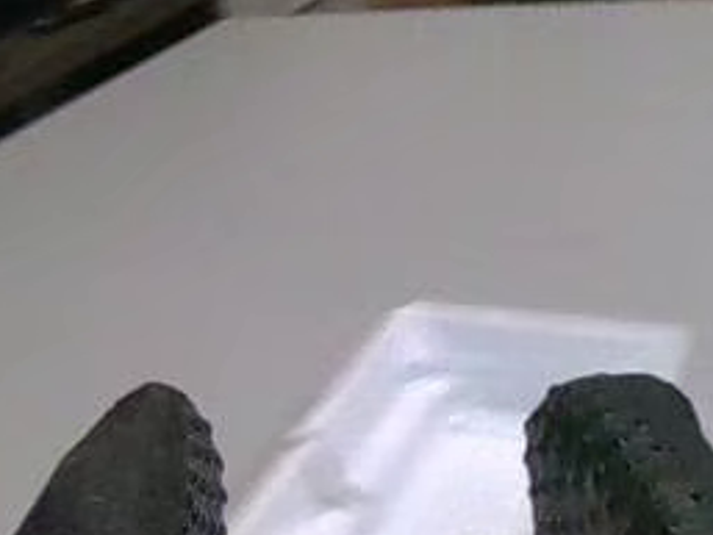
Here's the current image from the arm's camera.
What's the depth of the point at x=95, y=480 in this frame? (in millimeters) 79mm
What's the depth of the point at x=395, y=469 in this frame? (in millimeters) 364mm
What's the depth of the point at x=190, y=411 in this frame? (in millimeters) 96mm
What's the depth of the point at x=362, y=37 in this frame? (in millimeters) 935mm
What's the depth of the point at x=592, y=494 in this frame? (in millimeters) 86mm
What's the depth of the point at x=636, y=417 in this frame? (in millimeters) 86mm
